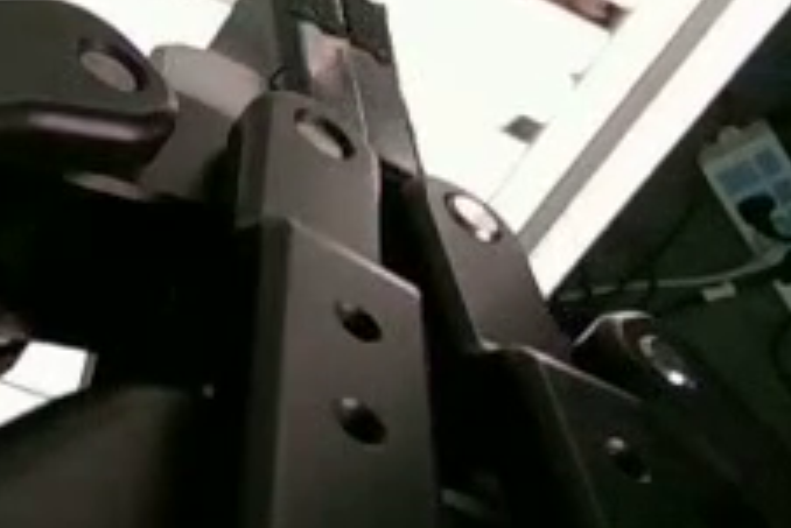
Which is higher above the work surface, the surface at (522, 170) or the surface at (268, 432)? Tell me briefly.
The surface at (268, 432) is higher.
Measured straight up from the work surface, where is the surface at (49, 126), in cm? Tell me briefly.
Its height is 25.0 centimetres.
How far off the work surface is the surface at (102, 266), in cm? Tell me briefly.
It's 25.0 centimetres up.
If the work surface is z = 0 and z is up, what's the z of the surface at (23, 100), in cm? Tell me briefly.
It's 24.9 centimetres up.
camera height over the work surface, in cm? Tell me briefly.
The camera is at 34.3 centimetres.
